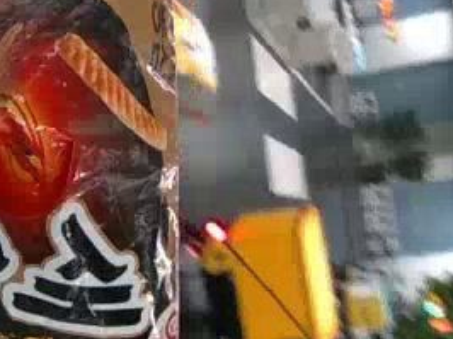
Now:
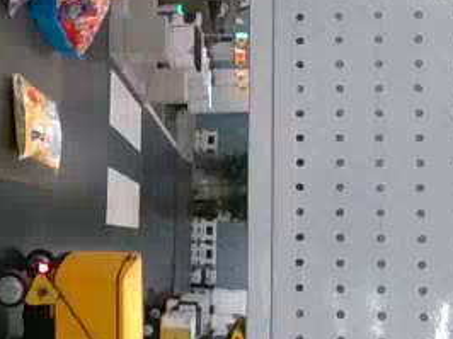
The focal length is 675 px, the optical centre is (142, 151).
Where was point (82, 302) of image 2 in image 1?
[262, 262]
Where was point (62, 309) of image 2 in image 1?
[243, 273]
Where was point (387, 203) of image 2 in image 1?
out of view
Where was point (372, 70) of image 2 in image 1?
out of view
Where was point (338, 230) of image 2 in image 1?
out of view
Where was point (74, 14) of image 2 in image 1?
out of view
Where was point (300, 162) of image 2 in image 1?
out of view
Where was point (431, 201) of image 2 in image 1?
out of view
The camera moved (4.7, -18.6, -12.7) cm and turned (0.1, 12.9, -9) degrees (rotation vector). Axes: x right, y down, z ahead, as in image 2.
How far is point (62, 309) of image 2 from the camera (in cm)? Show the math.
Same point in image 1: (243, 273)
Lens distortion: small
With the camera's turn undone = (243, 273) rotated by (-0.1, -12.9, 9) degrees = (70, 276)
Parallax in y = 276 - 309 = -33 px
Pixels from centre = 276 - 151 = 125 px
Depth = (focal length * move down - pixels from centre * move ahead) / parallax = (675 * (-18.6) - 125 * (-12.7)) / (-33) = (-12555 - (-1587.5)) / (-33) = -10967.5 / (-33) = 332.3 cm
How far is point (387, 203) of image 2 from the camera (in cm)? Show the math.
Same point in image 1: out of view, so can't triangulate
Depth: about 42.1 cm
